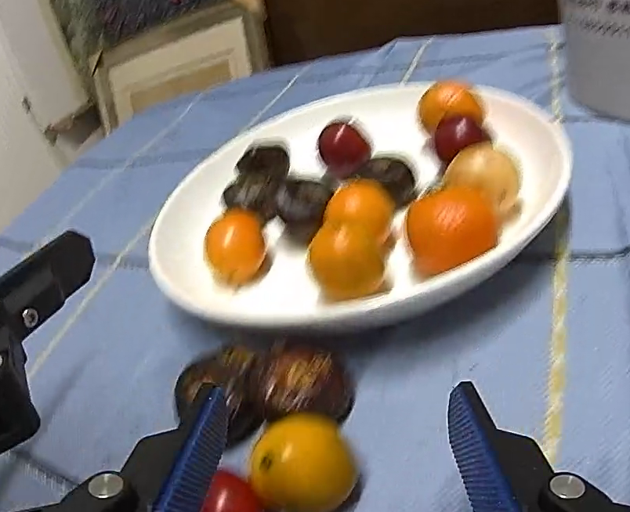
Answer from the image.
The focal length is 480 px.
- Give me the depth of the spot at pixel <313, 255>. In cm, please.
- ~21.8 cm
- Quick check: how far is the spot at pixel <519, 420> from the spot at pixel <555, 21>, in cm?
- ~106.4 cm
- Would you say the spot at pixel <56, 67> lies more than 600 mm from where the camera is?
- yes
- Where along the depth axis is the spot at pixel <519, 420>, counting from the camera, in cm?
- ~16.4 cm
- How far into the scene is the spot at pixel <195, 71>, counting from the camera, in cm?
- ~126.0 cm
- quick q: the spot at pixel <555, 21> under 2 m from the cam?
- yes
